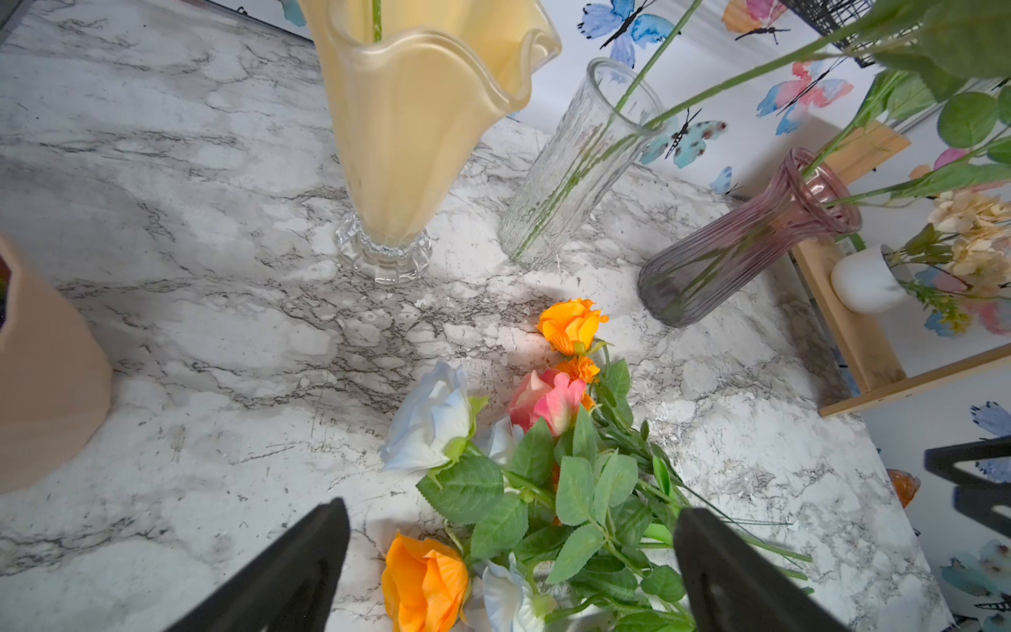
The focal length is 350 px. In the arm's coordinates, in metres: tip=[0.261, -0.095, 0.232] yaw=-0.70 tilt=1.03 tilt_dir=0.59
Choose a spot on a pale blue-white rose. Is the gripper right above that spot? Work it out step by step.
Pale blue-white rose: pixel (433, 415)
Where the gripper would land: (391, 528)
Error right in the image ~ 0.000 m
Error up in the image ~ 0.055 m
Image right, in the arm's axes = (cos(yaw), sin(yaw)) = (cos(-0.70), sin(-0.70)) = (0.765, -0.644)
Image up, in the arm's axes = (-sin(yaw), cos(yaw)) = (0.644, 0.765)
Move = error right * image right + error up * image up = 0.000 * (0.765, -0.644) + 0.055 * (0.644, 0.765) = (0.035, 0.042) m
Goal = tip + move = (0.261, -0.095) + (0.035, 0.042) = (0.296, -0.053) m
Distance to move = sqrt(0.035**2 + 0.042**2) = 0.055 m
Lined up (within 0.02 m)? 0.055 >= 0.02, so no
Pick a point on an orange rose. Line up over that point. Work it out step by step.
Orange rose: pixel (426, 578)
Where the gripper would land: (391, 528)
Error right in the image ~ 0.018 m
Error up in the image ~ -0.026 m
Image right, in the arm's axes = (cos(yaw), sin(yaw)) = (cos(-0.70), sin(-0.70)) = (0.765, -0.644)
Image up, in the arm's axes = (-sin(yaw), cos(yaw)) = (0.644, 0.765)
Move = error right * image right + error up * image up = 0.018 * (0.765, -0.644) + (-0.026) * (0.644, 0.765) = (-0.003, -0.031) m
Goal = tip + move = (0.261, -0.095) + (-0.003, -0.031) = (0.258, -0.126) m
Distance to move = sqrt((-0.003)**2 + (-0.031)**2) = 0.031 m
Lined up before moving (within 0.02 m)? 0.031 >= 0.02, so no
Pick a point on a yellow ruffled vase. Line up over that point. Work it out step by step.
Yellow ruffled vase: pixel (419, 88)
Where the gripper would land: (391, 528)
Error right in the image ~ -0.044 m (as if seen from straight overhead; perspective puts the point's pixel right of the landing spot)
Error up in the image ~ 0.171 m
Image right, in the arm's axes = (cos(yaw), sin(yaw)) = (cos(-0.70), sin(-0.70)) = (0.765, -0.644)
Image up, in the arm's axes = (-sin(yaw), cos(yaw)) = (0.644, 0.765)
Move = error right * image right + error up * image up = -0.044 * (0.765, -0.644) + 0.171 * (0.644, 0.765) = (0.076, 0.159) m
Goal = tip + move = (0.261, -0.095) + (0.076, 0.159) = (0.337, 0.064) m
Distance to move = sqrt(0.076**2 + 0.159**2) = 0.176 m
Lined up before moving (within 0.02 m)? 0.176 >= 0.02, so no
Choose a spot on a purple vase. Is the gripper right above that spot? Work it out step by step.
Purple vase: pixel (707, 266)
Where the gripper would land: (391, 528)
Error right in the image ~ 0.296 m
Error up in the image ~ 0.244 m
Image right, in the arm's axes = (cos(yaw), sin(yaw)) = (cos(-0.70), sin(-0.70)) = (0.765, -0.644)
Image up, in the arm's axes = (-sin(yaw), cos(yaw)) = (0.644, 0.765)
Move = error right * image right + error up * image up = 0.296 * (0.765, -0.644) + 0.244 * (0.644, 0.765) = (0.384, -0.004) m
Goal = tip + move = (0.261, -0.095) + (0.384, -0.004) = (0.645, -0.099) m
Distance to move = sqrt(0.384**2 + (-0.004)**2) = 0.384 m
Lined up (within 0.02 m)? 0.384 >= 0.02, so no
